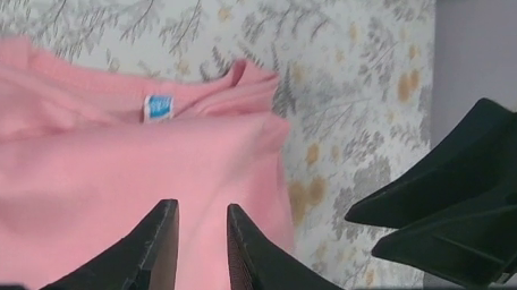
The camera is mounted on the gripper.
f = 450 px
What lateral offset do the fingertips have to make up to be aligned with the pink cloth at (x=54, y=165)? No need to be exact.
I'd say 7 centimetres to the left.

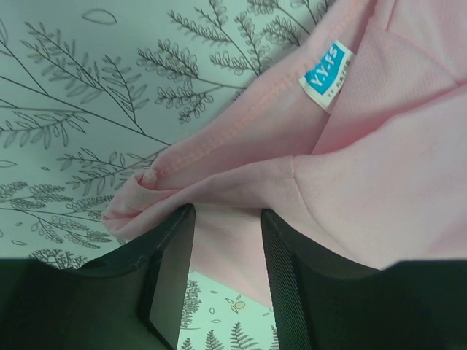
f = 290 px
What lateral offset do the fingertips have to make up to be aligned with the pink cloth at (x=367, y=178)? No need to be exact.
I'd say 8 centimetres to the right.

